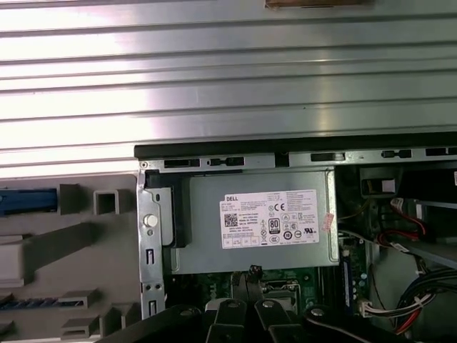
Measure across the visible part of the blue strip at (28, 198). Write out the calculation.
Physical size ≈ 2.4 cm
Endpoints: (28, 189), (29, 212)
Size in pixels = sqrt((29 - 28)^2 + (212 - 189)^2) = 23 px
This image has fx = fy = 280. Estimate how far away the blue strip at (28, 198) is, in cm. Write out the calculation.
Distance = focal length * physical size / size in pixels = 280 * 2.4 / 23 = 29.2 cm
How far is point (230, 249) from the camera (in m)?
0.221
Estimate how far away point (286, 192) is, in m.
0.223
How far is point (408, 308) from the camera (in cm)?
31.3
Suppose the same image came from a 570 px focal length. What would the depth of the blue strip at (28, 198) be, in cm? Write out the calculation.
Distance = focal length * physical size / size in pixels = 570 * 2.4 / 23 = 59.5 cm
